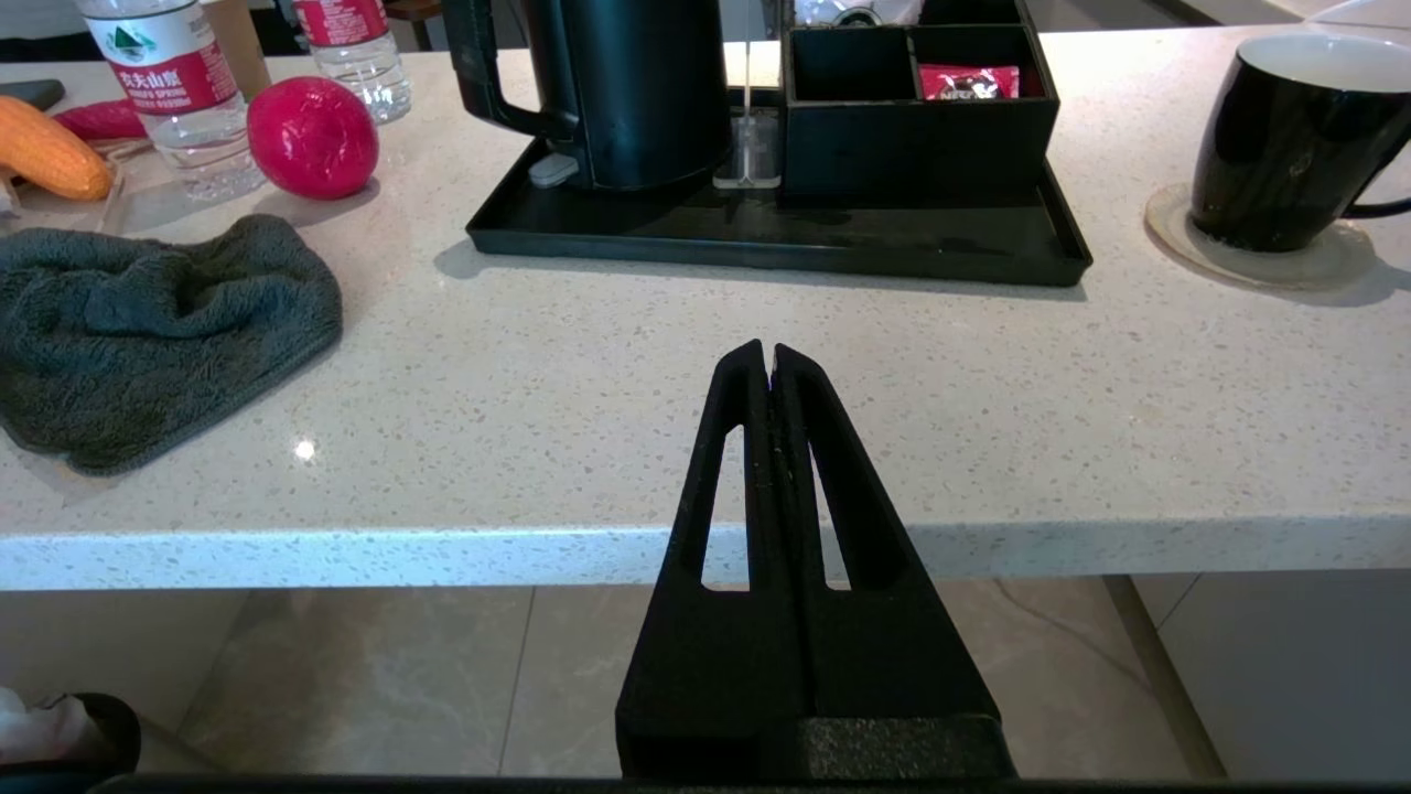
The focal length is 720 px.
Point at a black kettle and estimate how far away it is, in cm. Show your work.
Position in the image: (652, 87)
Edge pixels: (462, 96), (726, 96)
Span in the image = 726 - 462 = 264 px
Actual span ≈ 16.7 cm
Depth = focal length × actual span / span in the image = 720 × 16.7 / 264 = 45.5 cm
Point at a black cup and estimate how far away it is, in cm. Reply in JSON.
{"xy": [1280, 145], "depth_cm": 37.7}
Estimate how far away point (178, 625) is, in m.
1.18
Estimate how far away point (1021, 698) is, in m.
1.08
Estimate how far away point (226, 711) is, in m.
1.14
